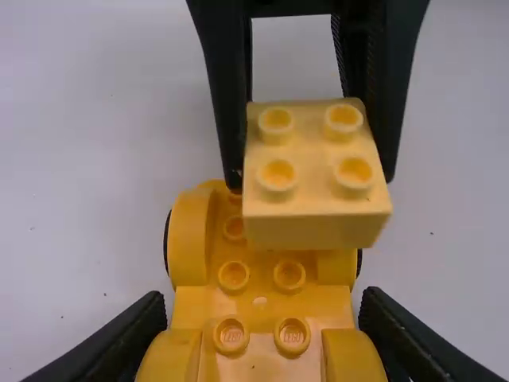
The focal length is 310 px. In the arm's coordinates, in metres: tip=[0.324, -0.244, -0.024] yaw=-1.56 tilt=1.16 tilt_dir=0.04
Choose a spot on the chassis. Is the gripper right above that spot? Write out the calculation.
Chassis: pixel (260, 302)
Where the gripper would land: (262, 306)
Offset right in the picture ≈ 0.000 m
Offset up in the picture ≈ -0.001 m
Picture right, in the arm's axes = (cos(yaw), sin(yaw)) = (cos(-1.56), sin(-1.56)) = (0.011, -1.000)
Picture up, in the arm's axes = (-sin(yaw), cos(yaw)) = (1.000, 0.011)
Move = offset right × picture right + offset up × picture up = 0.000 × (0.011, -1.000) + (-0.001) × (1.000, 0.011) = (-0.001, 0.000) m
Target = tip + move = (0.324, -0.244) + (-0.001, 0.000) = (0.323, -0.244) m
Length of the move = √((-0.001)² + 0.000²) = 0.001 m
Lined up (within 0.02 m)? 0.001 < 0.02, so yes
